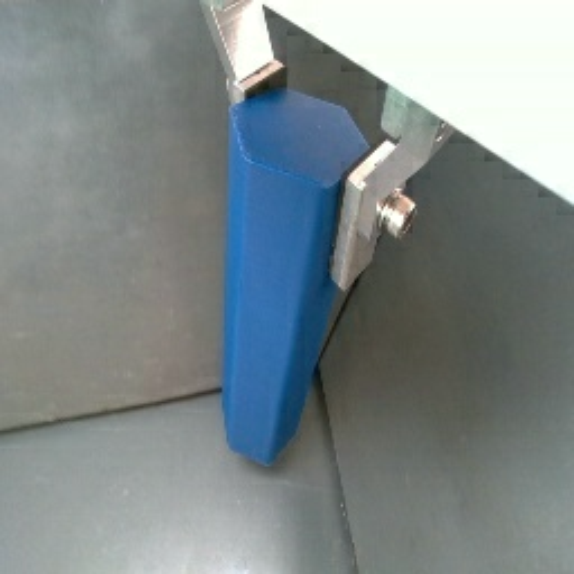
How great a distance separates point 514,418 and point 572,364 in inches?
1.24

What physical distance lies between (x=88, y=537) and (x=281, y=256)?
0.20 metres

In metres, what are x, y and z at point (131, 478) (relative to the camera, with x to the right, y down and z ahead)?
(-0.102, 0.098, 0.239)

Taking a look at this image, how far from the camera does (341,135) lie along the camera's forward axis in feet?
0.41

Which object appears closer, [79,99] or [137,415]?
[79,99]

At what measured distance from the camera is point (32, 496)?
0.23 meters

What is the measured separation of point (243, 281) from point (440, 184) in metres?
0.17

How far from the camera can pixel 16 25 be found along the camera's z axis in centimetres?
21.4

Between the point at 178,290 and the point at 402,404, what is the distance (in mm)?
159

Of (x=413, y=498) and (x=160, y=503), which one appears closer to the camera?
(x=413, y=498)

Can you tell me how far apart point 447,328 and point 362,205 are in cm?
13.1

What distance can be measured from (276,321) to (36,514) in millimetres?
208

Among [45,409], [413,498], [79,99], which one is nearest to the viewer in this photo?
[413,498]

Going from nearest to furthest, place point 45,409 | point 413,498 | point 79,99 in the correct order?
point 413,498, point 79,99, point 45,409

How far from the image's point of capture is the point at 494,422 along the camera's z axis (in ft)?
0.58

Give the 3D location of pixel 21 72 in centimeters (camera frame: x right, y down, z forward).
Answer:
(-16.2, -10.2, 21.7)

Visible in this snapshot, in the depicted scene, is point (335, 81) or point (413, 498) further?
point (335, 81)

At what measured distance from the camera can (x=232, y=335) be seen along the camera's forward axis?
15.9 centimetres

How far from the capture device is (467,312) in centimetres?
20.2

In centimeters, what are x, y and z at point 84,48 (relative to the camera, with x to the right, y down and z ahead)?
(-12.4, -11.4, 21.9)

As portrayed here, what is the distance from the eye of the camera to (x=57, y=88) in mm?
221

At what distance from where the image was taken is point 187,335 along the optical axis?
25.3cm

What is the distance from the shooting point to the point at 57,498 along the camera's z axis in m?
0.23
